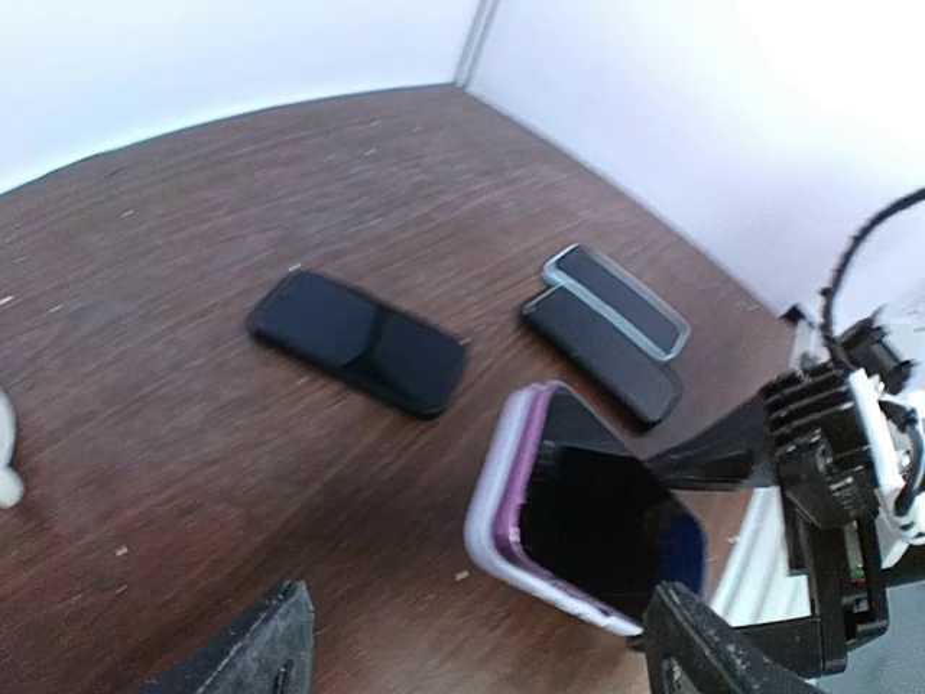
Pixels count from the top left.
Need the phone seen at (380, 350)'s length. Measured end to end, the phone seen at (380, 350) is approximately 152 millimeters.
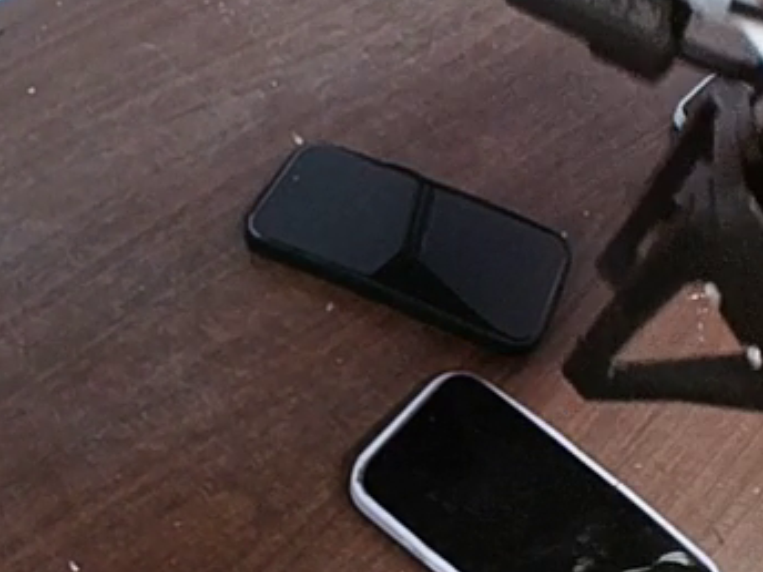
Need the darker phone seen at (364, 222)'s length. Measured end to end, the darker phone seen at (364, 222) is approximately 149 millimeters.
